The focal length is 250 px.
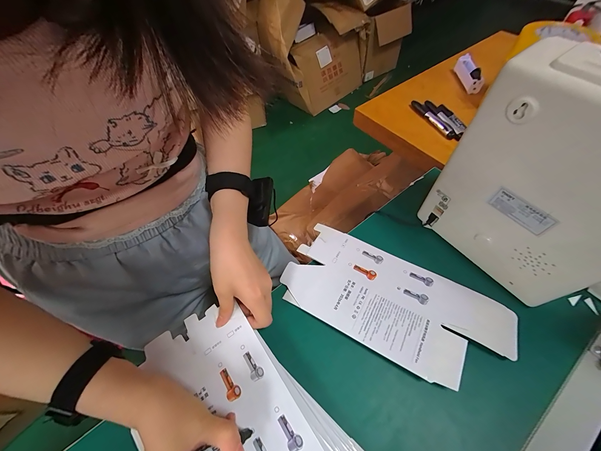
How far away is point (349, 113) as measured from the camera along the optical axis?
1.782m

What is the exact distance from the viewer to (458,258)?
366mm

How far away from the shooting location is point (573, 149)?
0.216 m

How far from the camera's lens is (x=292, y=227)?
3.668ft

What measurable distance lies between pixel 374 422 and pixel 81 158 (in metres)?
0.375

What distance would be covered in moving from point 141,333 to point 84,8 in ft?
1.391

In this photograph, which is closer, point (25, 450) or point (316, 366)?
point (316, 366)

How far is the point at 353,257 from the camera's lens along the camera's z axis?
0.374m

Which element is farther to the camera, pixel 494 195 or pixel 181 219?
pixel 181 219

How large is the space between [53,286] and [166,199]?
16.3cm

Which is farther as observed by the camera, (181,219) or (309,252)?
(309,252)

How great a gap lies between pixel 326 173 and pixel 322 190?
0.133 meters

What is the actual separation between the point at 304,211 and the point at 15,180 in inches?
38.57

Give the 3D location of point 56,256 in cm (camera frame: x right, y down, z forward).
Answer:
(-27.3, 3.4, 28.2)

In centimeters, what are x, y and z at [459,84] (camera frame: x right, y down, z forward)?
(37.4, -33.4, 59.5)

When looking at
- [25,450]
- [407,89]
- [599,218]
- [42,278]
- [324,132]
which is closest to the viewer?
[599,218]

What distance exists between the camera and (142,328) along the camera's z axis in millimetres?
402

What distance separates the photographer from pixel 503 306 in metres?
0.326

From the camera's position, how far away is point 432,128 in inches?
20.43

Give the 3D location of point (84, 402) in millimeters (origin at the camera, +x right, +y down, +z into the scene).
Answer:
(-192, 157, 225)

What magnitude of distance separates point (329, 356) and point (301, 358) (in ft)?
0.117

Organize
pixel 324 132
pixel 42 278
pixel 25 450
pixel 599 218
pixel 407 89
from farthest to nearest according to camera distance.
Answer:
pixel 324 132 > pixel 25 450 > pixel 407 89 > pixel 42 278 > pixel 599 218

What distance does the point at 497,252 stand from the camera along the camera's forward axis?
317 millimetres
